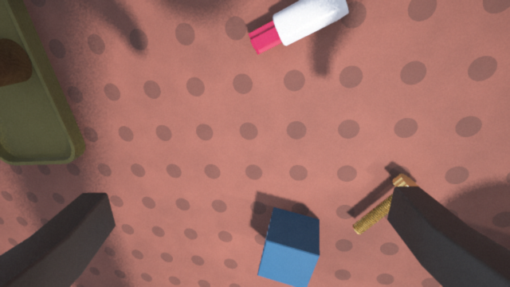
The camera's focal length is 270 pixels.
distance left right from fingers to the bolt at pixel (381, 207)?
The left/right displacement of the bolt at pixel (381, 207) relative to the tool tip is 0.081 m to the right.
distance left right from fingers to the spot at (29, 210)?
The left/right displacement of the spot at (29, 210) relative to the tool tip is 0.219 m to the left.
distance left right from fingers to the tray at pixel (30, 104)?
The left/right displacement of the tray at pixel (30, 104) relative to the tool tip is 0.165 m to the left.
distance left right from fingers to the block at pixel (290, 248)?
The left/right displacement of the block at pixel (290, 248) relative to the tool tip is 0.024 m to the right.
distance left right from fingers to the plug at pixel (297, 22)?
The left/right displacement of the plug at pixel (297, 22) relative to the tool tip is 0.023 m to the right.
